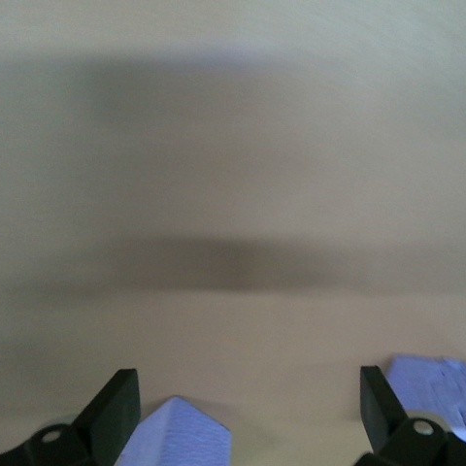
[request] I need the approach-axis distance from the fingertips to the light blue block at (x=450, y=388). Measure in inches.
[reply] 3.5 inches
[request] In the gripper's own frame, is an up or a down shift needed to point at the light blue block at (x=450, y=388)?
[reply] Down
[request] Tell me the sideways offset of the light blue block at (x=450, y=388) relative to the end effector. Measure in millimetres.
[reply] Right: 134 millimetres
